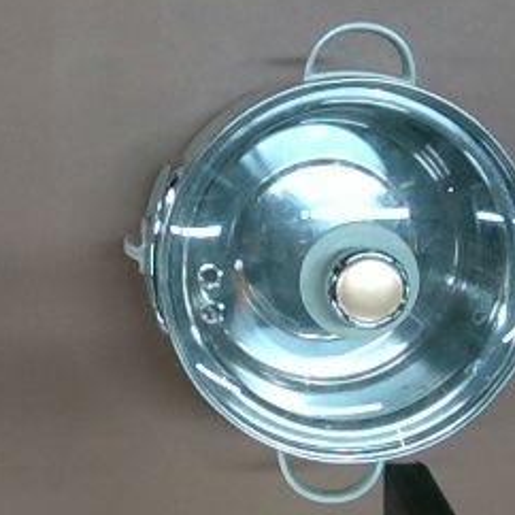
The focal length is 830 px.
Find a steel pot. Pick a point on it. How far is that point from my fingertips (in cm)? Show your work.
Where the fingertips would meet: pixel (142, 479), depth ≈ 16.4 cm
Steel pot: pixel (335, 250), depth ≈ 47.6 cm
Ahead = object depth - fingertip depth = 47.6 - 16.4 = 31.2 cm
Right of the fingertips ≈ 9.1 cm
Down from the fingertips ≈ -1.9 cm
Distance = √(ahead² + right² + down²) = √(31.2² + 9.1² + (-1.9)²) = 32.6 cm
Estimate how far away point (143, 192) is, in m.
0.635
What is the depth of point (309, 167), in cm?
61.0
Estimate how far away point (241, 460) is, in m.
0.648
